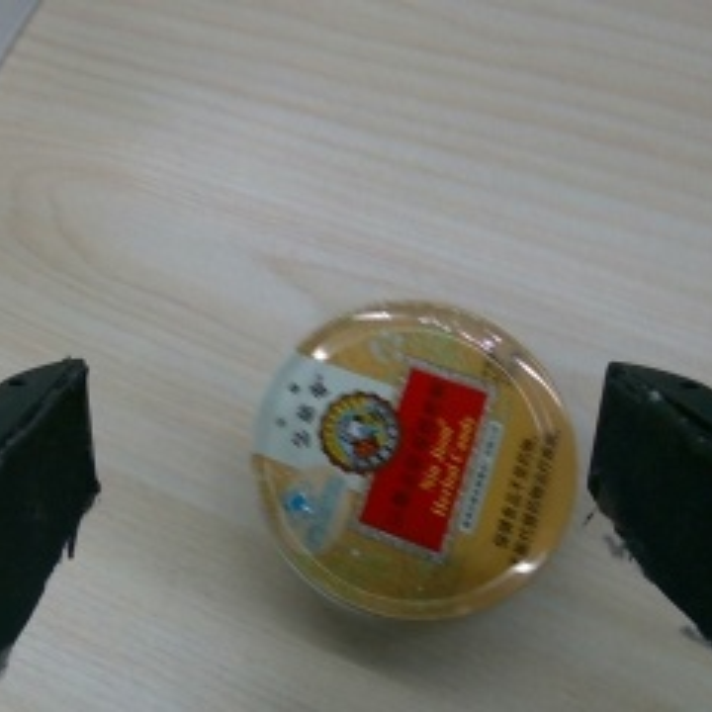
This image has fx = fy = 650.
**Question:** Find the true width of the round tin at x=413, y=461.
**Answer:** 6.9 cm

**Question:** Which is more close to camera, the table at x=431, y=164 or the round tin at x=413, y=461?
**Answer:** the round tin

